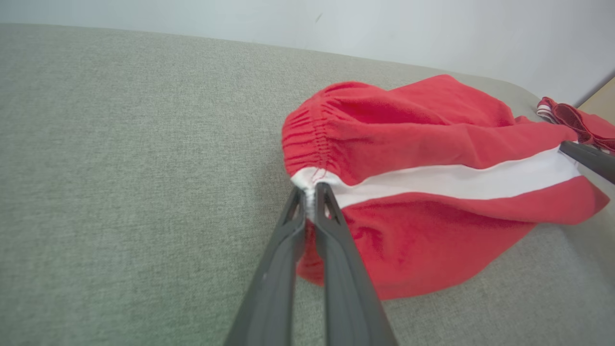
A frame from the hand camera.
From where the picture was taken, the spot at [333, 78] is about 25.9 centimeters away.
The extra depth of the spot at [227, 133] over the spot at [75, 326] is 7.9 centimeters.
Measured in 3D, the distance from the spot at [227, 133] to the spot at [333, 78] is 14.8 centimeters.
